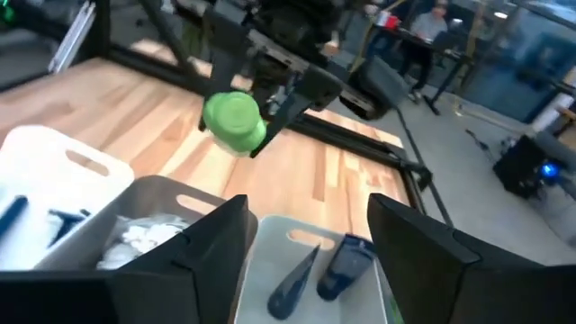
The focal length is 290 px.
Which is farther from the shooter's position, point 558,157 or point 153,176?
point 558,157

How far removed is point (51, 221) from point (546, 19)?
5.43 meters

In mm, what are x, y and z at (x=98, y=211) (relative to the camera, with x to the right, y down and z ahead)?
(-169, 46, 262)

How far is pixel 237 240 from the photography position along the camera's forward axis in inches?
3.55

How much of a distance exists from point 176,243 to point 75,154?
1.136 feet

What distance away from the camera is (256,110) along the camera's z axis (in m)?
0.15

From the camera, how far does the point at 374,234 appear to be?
3.91 inches

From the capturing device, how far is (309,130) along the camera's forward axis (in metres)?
0.67

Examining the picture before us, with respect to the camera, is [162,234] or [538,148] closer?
[162,234]

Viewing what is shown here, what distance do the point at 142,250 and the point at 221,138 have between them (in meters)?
0.16

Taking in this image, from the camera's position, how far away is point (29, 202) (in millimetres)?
321

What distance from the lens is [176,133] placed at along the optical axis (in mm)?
518

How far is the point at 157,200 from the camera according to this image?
32.3 centimetres

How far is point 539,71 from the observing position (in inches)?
159.21

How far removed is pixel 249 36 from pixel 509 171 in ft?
12.14

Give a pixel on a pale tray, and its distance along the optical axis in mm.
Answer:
(301, 236), 347 mm

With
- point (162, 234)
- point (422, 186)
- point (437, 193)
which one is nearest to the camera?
point (162, 234)

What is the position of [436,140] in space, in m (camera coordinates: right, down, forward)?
(1.743, -0.230, 3.399)

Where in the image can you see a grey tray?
(162,193)
